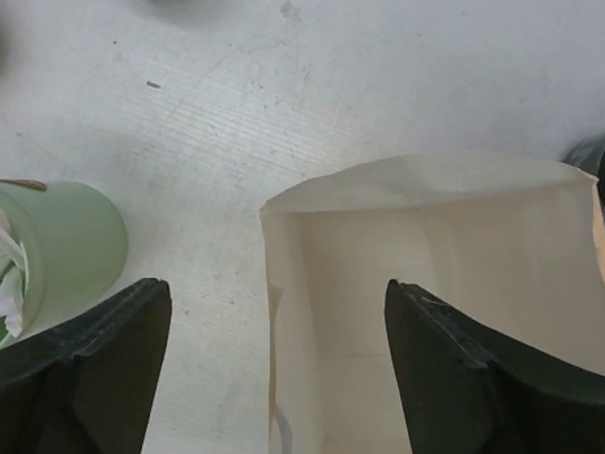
depth reading for the spot at (565, 30) = 16.3 inches
depth reading for the spot at (131, 88) = 16.5 inches
depth reading for the spot at (141, 163) = 16.7 inches
depth reading for the spot at (14, 132) = 16.6 inches
depth reading for the spot at (472, 309) = 15.2 inches
depth reading for the spot at (42, 388) = 2.8 inches
